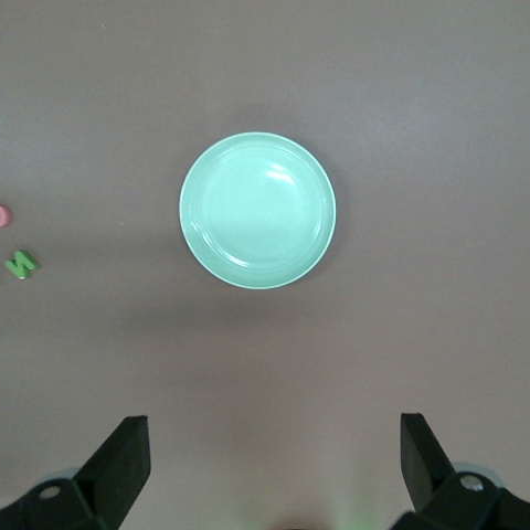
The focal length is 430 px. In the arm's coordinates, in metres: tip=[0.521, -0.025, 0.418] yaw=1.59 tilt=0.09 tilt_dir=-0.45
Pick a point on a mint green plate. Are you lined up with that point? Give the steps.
Mint green plate: pixel (257, 198)
Going straight down, the gripper lands at: (304, 251)
Offset right in the image ≈ -0.061 m
Offset up in the image ≈ 0.069 m
Image right, in the arm's axes = (cos(yaw), sin(yaw)) = (cos(1.59), sin(1.59)) = (-0.019, 1.000)
Image up, in the arm's axes = (-sin(yaw), cos(yaw)) = (-1.000, -0.019)
Move = offset right * image right + offset up * image up = -0.061 * (-0.019, 1.000) + 0.069 * (-1.000, -0.019) = (-0.068, -0.062) m
Goal = tip + move = (0.521, -0.025) + (-0.068, -0.062) = (0.453, -0.087) m
Length of the move = sqrt((-0.068)^2 + (-0.062)^2) = 0.092 m
Lined up (within 0.02 m)? 0.092 >= 0.02, so no
